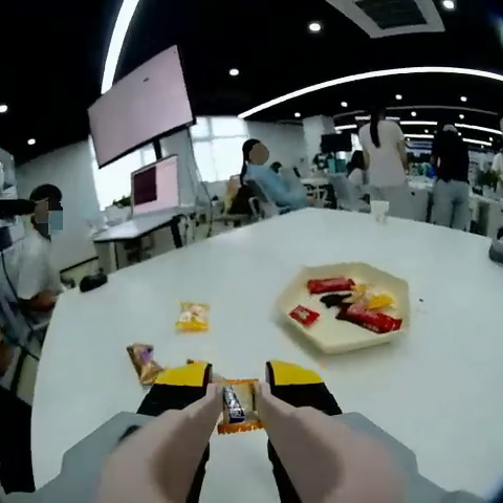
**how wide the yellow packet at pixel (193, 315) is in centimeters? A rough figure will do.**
5

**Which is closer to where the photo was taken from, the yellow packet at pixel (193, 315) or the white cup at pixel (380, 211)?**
yellow packet

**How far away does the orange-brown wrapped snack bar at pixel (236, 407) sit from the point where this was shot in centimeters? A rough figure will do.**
10

